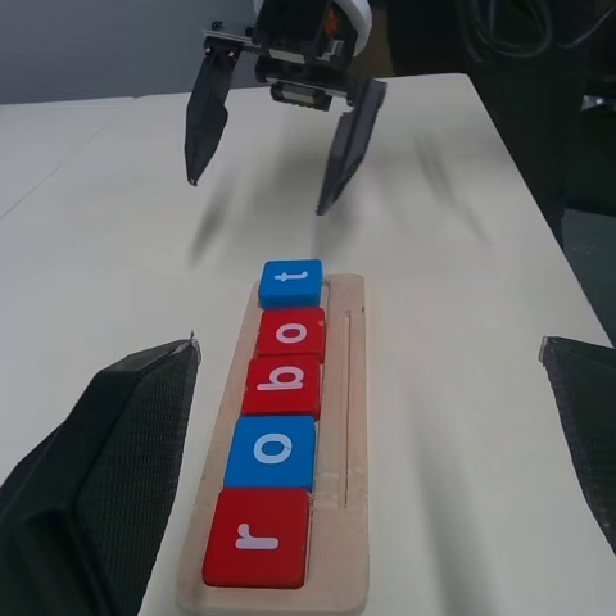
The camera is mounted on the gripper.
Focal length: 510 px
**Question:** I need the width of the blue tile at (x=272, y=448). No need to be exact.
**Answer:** approximately 0.03 metres

